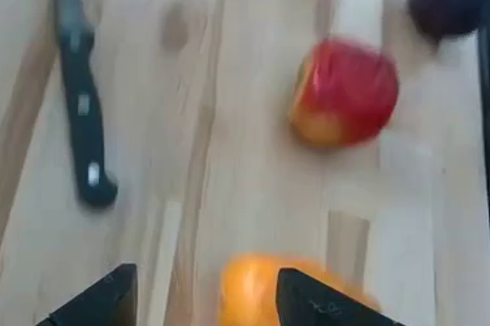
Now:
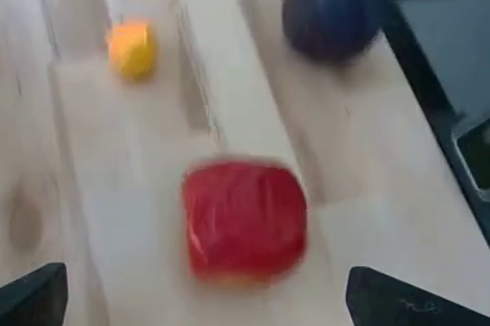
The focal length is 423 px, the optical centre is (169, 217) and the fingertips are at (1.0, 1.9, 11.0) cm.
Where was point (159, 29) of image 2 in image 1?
out of view
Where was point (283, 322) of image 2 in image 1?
[330, 188]
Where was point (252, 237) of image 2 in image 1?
[357, 96]
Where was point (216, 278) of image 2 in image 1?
[311, 120]
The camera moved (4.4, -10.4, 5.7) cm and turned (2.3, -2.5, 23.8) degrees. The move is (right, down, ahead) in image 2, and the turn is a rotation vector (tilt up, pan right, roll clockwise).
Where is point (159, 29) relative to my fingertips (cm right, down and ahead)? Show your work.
In image 1: out of view, so can't triangulate
Estimated depth ≈ 27.2 cm
Right of the camera = (x − centre x) × depth / focal length = (159 − 169) × 27.2 / 423 = -0.6 cm
Down from the camera = (y − centre y) × depth / focal length = (29 − 217) × 27.2 / 423 = -12.1 cm
Offset = (right, down, depth) − fingertips = (-0.6, -12.1, 27.2) − (1.0, 1.9, 11.0) = (-1.6, -14.0, 16.2) cm
If I closed now, would that point be between the fingertips? no
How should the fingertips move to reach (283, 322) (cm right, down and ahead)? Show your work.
In image 1: (330, 188)
Lens distortion: small
Corrected for the turn = (330, 188) rotated by (-2.3, 2.5, -23.8) degrees = (328, 137)
Shift in y = 137 − 322 = -185 px
Pixels from centre = 137 − 217 = -80 px
Depth = (focal length × move down − pixels from centre × move ahead) / shift = (423 × (-10.4) − (-80) × 5.7) / (-185) = (-4399.2 − (-456)) / (-185) = -3943.2 / (-185) = 21.3 cm
Right of the camera = (x − centre x) × depth / focal length = (283 − 169) × 21.3 / 423 = 5.7 cm
Down from the camera = (y − centre y) × depth / focal length = (322 − 217) × 21.3 / 423 = 5.3 cm
Offset = (right, down, depth) − fingertips = (5.7, 5.3, 21.3) − (1.0, 1.9, 11.0) = (4.7, 3.4, 10.3) cm
If I closed now, would that point be between the fingertips? no
